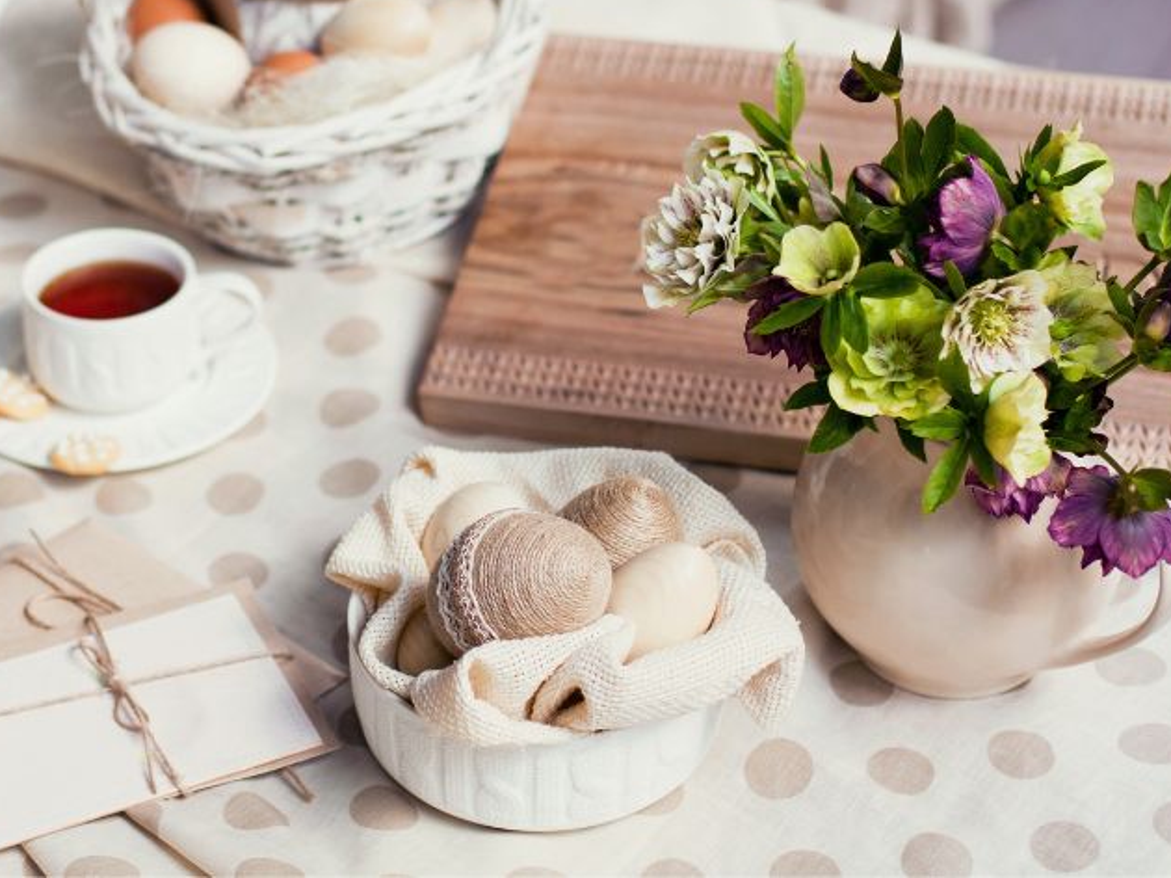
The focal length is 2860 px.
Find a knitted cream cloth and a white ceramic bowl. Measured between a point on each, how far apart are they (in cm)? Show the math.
Knitted cream cloth: at (586, 653), depth ≈ 128.0 cm
White ceramic bowl: at (525, 769), depth ≈ 131.8 cm
Difference in the image plane ≈ 6.2 cm
Depth difference = 131.8 − 128.0 = 3.8 cm
Distance = √(difference in the image plane² + depth difference²) = √(6.2² + 3.8²) = 7.3 cm
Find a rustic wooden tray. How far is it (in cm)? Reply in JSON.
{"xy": [697, 372], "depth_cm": 158.2}
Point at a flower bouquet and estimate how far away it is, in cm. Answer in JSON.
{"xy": [963, 304], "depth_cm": 122.0}
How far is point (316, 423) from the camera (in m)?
1.619
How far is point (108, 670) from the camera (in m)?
1.443
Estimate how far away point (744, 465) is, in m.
1.564
